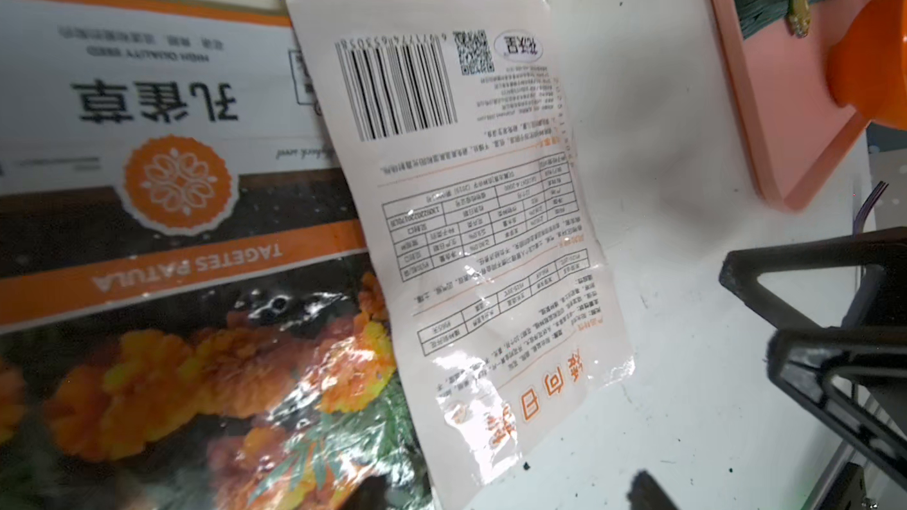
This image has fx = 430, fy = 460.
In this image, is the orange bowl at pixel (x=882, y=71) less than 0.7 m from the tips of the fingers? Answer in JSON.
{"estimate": true}
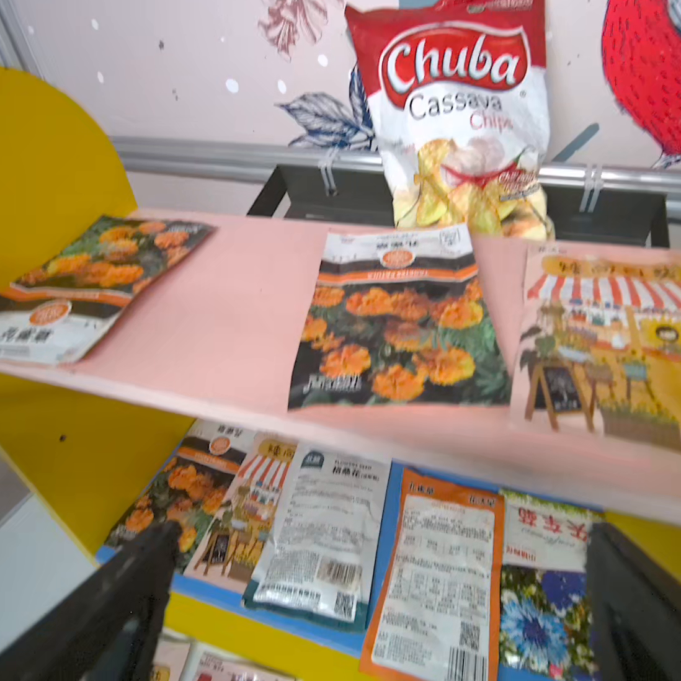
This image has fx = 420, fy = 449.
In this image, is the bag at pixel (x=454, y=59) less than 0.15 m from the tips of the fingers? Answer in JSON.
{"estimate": false}
